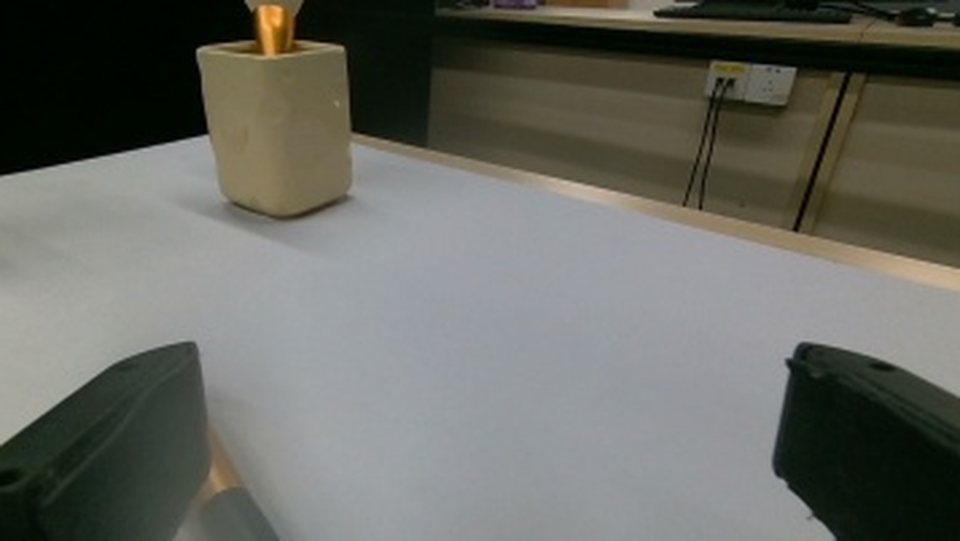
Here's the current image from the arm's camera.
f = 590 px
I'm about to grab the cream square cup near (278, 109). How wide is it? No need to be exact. About 0.09 m.
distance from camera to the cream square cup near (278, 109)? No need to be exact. About 0.38 m.
